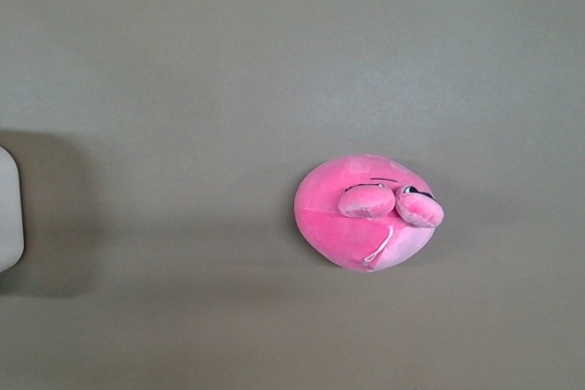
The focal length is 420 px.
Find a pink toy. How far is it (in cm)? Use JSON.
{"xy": [366, 211], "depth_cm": 44.4}
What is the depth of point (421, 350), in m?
0.682
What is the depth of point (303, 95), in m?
0.604
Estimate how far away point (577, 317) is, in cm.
66.1
